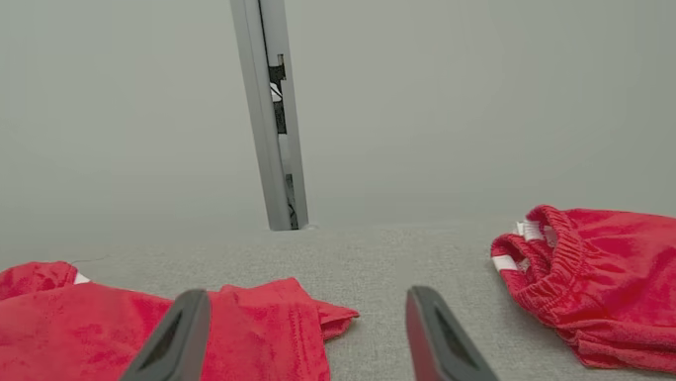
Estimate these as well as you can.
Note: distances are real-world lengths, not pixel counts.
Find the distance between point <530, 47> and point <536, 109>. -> Just about 8.6 cm.
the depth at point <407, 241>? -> It's about 43.6 cm away.
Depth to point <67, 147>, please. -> The camera is 73.0 cm from point <67, 147>.
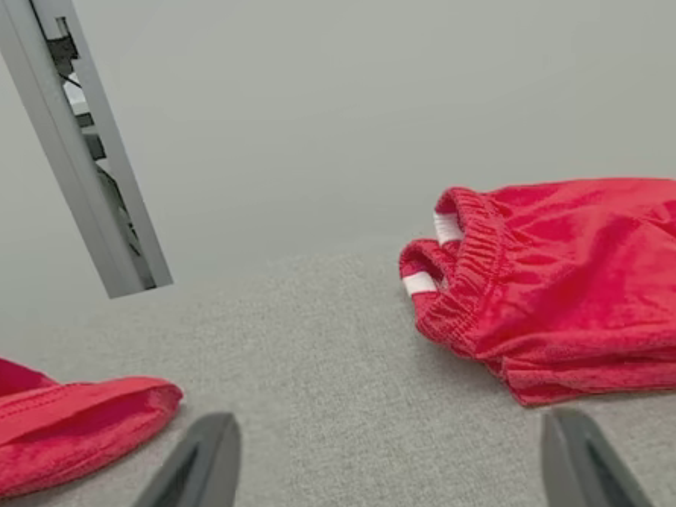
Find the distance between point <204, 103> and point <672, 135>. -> Just about 48.6 cm.
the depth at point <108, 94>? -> It's about 70.0 cm away.
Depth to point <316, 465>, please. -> The camera is 27.1 cm from point <316, 465>.
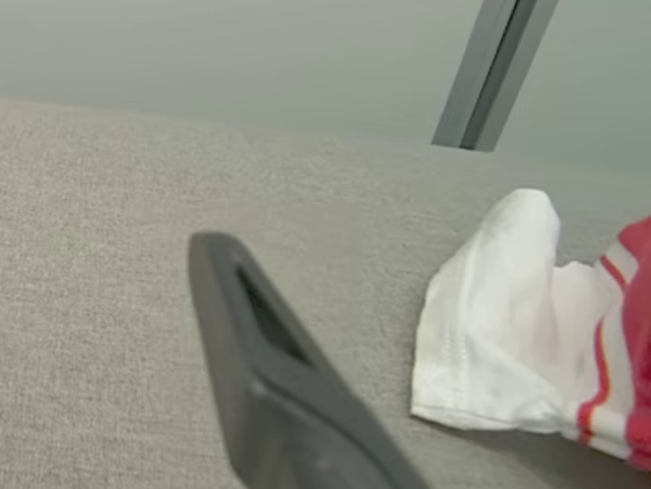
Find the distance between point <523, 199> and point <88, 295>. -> Just about 18.2 cm.
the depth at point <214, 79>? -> It's about 76.4 cm away.
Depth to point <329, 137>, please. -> The camera is 50.2 cm from point <329, 137>.
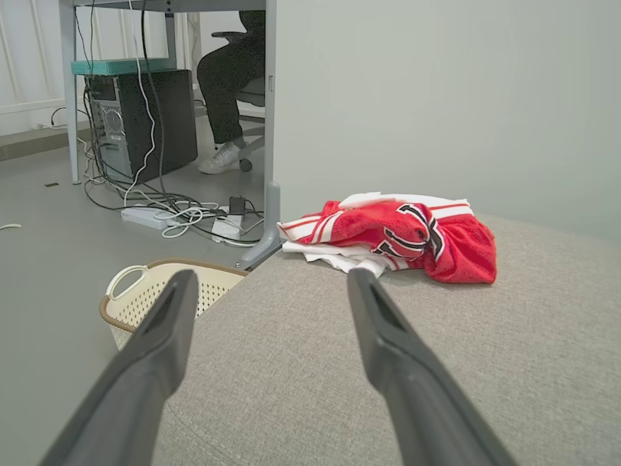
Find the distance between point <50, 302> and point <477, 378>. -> Just about 104.9 cm.
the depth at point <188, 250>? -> It's about 119.4 cm away.
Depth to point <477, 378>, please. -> The camera is 27.0 cm from point <477, 378>.
